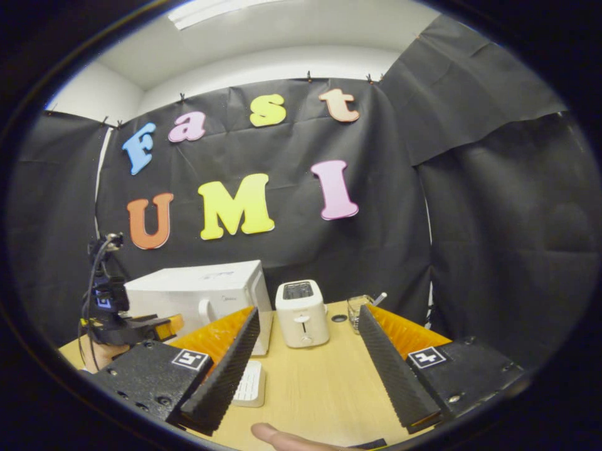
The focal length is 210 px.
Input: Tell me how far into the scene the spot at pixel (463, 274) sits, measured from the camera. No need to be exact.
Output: 62 cm.
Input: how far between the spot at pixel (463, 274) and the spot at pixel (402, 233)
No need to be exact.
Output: 38 cm.
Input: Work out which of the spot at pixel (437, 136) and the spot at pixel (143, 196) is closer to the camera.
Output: The spot at pixel (437, 136).
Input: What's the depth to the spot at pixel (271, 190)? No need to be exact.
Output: 92 cm.
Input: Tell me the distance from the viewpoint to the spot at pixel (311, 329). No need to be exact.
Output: 47 cm.
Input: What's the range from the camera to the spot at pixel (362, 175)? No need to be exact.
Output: 91 cm.
